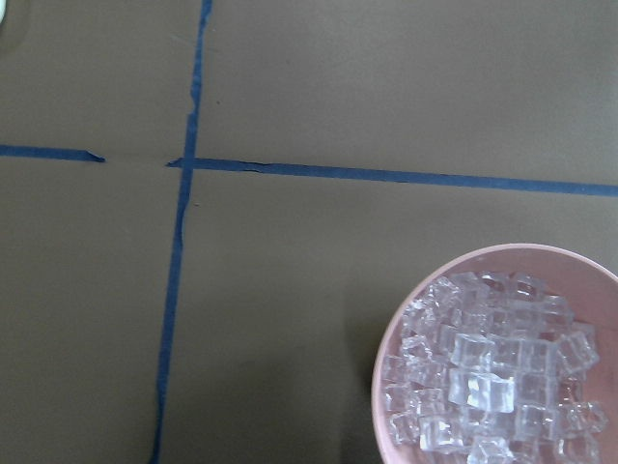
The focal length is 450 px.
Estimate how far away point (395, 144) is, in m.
0.405
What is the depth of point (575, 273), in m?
0.316
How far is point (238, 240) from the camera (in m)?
0.392
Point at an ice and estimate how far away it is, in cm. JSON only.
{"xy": [473, 348], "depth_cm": 33.0}
